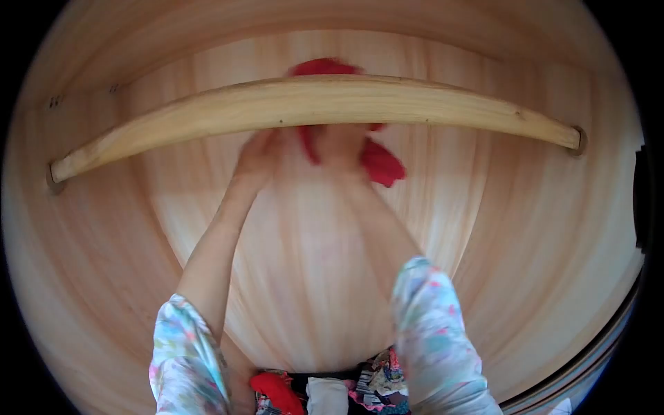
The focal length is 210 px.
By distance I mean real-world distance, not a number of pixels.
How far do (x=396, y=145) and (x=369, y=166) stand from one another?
3.26 inches

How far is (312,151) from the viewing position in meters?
0.352

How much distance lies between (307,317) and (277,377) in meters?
0.615

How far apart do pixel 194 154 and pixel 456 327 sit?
0.510m

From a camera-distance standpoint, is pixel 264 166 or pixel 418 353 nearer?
pixel 418 353

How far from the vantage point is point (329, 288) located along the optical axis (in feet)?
1.827

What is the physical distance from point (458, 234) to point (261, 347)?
84.5cm

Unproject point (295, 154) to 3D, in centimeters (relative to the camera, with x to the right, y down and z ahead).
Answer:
(-5.4, -8.2, 37.7)

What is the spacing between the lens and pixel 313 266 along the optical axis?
515 millimetres

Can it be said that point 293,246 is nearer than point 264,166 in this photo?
No

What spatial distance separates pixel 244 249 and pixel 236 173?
0.259 m

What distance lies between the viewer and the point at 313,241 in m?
0.476

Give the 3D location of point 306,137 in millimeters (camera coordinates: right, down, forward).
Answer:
(-31, -104, 344)

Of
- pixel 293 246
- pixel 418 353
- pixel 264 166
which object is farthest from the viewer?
pixel 293 246

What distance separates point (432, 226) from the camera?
0.490 metres

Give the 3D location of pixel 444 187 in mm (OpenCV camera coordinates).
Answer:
(279, -29, 443)

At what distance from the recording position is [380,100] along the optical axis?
0.122 metres

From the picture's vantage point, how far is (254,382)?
2.324ft

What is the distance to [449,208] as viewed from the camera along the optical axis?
18.46 inches

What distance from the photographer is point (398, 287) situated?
22.4cm

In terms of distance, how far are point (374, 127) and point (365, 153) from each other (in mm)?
49

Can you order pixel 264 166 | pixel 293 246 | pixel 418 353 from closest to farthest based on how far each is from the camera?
1. pixel 418 353
2. pixel 264 166
3. pixel 293 246
